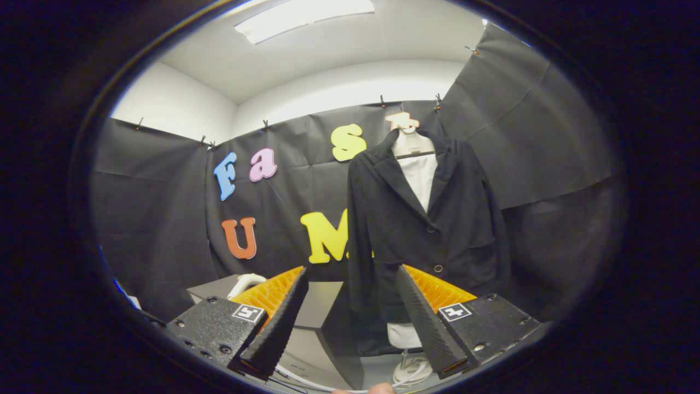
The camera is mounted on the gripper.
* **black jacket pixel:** (421, 230)
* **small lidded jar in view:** No
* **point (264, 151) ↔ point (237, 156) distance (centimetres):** 25.8
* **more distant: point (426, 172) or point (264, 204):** point (264, 204)
